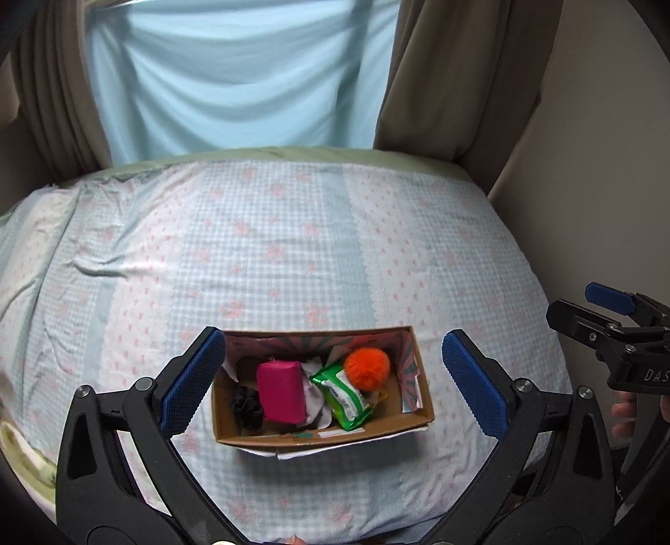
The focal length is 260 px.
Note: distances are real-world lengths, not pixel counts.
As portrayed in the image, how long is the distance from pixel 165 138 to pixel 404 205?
1.038 meters

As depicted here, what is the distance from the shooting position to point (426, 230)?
67.1 centimetres

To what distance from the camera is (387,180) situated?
76.5 cm

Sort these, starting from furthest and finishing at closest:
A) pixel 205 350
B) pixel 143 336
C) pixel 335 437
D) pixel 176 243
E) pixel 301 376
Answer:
pixel 176 243, pixel 143 336, pixel 301 376, pixel 335 437, pixel 205 350

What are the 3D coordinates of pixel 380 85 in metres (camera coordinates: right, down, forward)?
(0.174, -0.676, 0.852)

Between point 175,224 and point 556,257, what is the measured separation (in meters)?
1.196

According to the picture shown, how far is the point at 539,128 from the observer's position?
650mm

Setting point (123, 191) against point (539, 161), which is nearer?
point (123, 191)

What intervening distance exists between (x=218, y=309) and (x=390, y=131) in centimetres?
81.2

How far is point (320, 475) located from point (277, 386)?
0.182m

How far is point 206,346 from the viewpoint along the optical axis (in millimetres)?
93

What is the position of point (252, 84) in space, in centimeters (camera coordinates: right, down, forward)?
(-31.8, -65.4, 78.7)

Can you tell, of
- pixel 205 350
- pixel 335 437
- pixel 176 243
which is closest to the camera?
pixel 205 350

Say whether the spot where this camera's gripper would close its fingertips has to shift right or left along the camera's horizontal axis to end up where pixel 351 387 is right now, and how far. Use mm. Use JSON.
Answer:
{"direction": "right", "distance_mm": 25}

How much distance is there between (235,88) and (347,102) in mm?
454

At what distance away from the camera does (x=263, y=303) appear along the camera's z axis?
49.7 cm

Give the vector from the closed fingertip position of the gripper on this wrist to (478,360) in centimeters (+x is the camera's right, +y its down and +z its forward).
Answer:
(5.5, 0.6, -4.7)

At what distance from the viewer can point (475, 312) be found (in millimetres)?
539

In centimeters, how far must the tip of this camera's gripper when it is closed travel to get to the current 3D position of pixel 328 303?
39.3

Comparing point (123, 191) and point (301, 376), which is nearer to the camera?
point (301, 376)

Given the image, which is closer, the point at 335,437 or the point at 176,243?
the point at 335,437

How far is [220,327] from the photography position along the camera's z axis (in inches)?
17.81

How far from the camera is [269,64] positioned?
738mm

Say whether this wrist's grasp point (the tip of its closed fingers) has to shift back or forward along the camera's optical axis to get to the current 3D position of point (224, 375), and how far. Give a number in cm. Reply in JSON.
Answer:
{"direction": "forward", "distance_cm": 21.3}

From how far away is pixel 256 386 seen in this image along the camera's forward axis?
1.288 feet

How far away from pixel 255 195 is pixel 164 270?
312 millimetres

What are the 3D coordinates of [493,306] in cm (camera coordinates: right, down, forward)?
(39.4, 12.5, 55.3)
